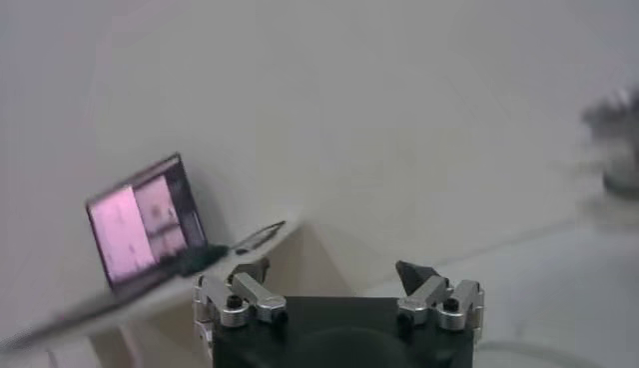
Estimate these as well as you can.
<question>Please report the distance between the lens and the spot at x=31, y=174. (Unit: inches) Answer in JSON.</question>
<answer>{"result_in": 40.6}</answer>
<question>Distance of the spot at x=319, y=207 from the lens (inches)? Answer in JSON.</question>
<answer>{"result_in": 29.9}</answer>
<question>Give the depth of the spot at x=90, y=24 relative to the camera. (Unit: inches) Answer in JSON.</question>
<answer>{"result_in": 34.7}</answer>
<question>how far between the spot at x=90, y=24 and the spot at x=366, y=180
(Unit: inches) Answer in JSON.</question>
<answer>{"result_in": 33.7}</answer>
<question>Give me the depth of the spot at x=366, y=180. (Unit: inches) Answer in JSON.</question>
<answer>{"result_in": 28.2}</answer>
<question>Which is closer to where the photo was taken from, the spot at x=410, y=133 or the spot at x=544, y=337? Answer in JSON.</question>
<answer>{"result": "spot at x=544, y=337"}</answer>
